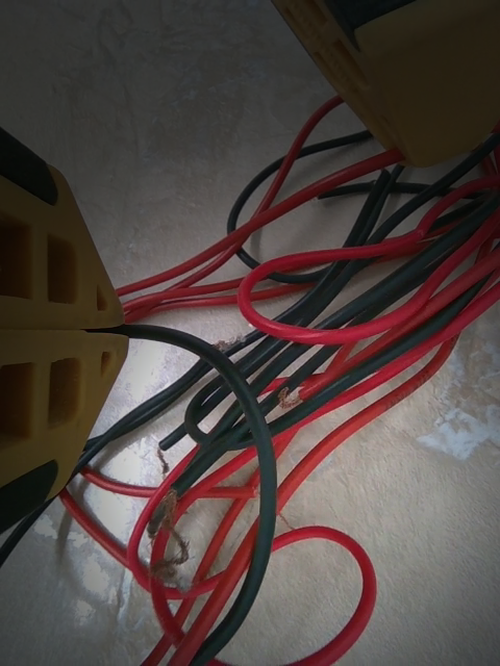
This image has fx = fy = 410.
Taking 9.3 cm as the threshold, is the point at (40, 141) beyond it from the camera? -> Yes
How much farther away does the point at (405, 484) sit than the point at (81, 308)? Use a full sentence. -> Depth-wise, the point at (405, 484) exceeds the point at (81, 308) by 4.3 cm.
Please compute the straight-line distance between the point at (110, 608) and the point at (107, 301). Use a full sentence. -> Taking depth into account, the point at (110, 608) and the point at (107, 301) are 9.5 cm apart.
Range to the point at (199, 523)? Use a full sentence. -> The camera's distance to the point at (199, 523) comes out to 12.2 cm.
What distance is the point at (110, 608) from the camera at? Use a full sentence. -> From where the picture was taken, the point at (110, 608) is about 11.9 cm away.
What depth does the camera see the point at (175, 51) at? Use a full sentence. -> The camera is separated from the point at (175, 51) by 20.3 cm.
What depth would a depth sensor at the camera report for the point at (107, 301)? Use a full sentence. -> From the look of it, the point at (107, 301) is 8.3 cm from the camera.
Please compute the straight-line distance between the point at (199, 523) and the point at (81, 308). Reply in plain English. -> Straight-line distance, the point at (199, 523) to the point at (81, 308): 8.1 cm.
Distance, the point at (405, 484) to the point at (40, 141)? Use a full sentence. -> Measured point to point, the point at (405, 484) and the point at (40, 141) are 21.7 cm apart.
